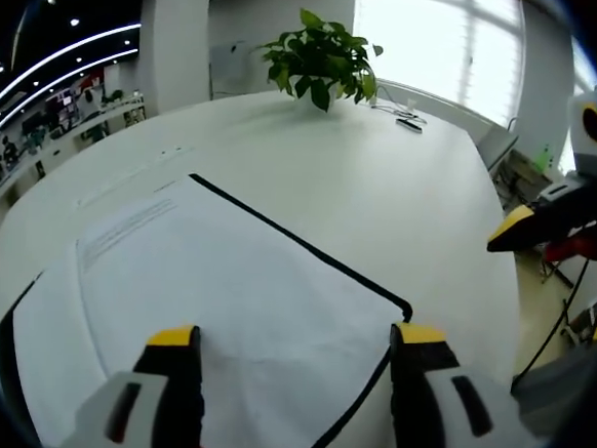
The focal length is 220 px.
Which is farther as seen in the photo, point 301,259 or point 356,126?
point 356,126

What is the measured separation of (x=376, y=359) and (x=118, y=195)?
14.81 inches

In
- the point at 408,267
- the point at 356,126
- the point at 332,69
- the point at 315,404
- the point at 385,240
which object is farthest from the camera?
the point at 356,126

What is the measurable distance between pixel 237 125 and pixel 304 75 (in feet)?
0.832

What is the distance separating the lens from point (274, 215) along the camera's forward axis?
225 millimetres

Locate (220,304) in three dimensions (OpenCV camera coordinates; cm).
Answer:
(-5.3, 5.5, 13.2)

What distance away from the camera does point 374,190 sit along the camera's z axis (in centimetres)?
28.0

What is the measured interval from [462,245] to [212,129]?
1.813ft

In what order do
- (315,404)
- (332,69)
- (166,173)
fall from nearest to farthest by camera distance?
(315,404)
(166,173)
(332,69)

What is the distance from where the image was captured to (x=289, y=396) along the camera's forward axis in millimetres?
90

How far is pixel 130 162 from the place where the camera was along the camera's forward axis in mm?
337

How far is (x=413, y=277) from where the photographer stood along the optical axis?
17.1 centimetres

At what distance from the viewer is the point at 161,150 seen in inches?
14.74

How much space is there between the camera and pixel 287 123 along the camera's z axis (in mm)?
512

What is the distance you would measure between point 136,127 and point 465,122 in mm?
2372

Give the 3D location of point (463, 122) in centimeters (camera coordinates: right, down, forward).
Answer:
(153.0, -95.2, 140.7)

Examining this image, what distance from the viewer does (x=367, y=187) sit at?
284mm

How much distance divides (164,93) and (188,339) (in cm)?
276.9

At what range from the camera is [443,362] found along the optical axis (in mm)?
58

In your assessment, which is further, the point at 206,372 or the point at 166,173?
the point at 166,173

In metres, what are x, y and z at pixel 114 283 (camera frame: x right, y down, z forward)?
(-0.158, 0.050, 0.130)

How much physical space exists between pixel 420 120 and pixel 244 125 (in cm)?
86.2
